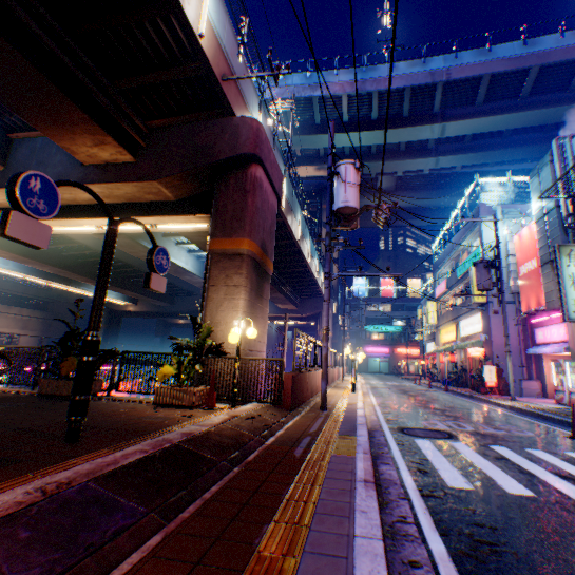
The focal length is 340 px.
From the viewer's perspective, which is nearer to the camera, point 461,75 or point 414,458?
point 414,458

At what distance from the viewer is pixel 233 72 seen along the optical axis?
434 inches

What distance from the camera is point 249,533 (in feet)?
9.13

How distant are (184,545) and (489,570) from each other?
2.44 metres

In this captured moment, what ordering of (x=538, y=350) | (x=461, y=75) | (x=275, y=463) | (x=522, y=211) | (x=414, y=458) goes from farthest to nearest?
(x=461, y=75), (x=522, y=211), (x=538, y=350), (x=414, y=458), (x=275, y=463)

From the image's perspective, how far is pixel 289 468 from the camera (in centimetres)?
446

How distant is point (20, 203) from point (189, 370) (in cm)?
569

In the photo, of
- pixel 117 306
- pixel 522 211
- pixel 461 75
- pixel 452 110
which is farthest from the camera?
pixel 117 306

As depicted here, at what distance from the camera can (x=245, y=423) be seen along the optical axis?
258 inches

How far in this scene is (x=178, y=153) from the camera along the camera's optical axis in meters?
11.4

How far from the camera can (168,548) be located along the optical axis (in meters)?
2.53

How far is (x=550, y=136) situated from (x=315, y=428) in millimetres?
39542

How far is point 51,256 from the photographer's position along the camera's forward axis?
27.5 metres

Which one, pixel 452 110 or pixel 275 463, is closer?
pixel 275 463

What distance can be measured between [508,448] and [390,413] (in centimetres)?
484

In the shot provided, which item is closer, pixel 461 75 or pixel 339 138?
pixel 461 75

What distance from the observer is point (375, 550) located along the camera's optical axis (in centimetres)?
260

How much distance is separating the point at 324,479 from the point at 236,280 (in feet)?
24.1

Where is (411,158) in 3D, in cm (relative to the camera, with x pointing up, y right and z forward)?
(1397, 1350, 3576)

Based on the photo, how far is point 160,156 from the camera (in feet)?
37.8

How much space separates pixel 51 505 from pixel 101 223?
43.1ft

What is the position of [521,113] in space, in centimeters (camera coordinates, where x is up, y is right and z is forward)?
(1503, 2021, 2809)

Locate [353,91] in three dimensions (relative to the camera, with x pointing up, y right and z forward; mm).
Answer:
(17314, 5881, 29095)
